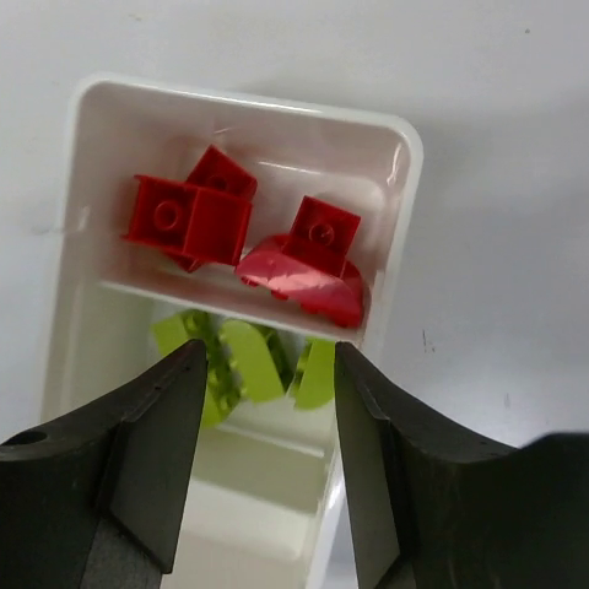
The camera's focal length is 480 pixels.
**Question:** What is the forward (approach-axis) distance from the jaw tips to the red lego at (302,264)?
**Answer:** Around 0.07 m to go.

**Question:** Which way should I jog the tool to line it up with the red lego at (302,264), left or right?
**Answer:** I'm going with right.

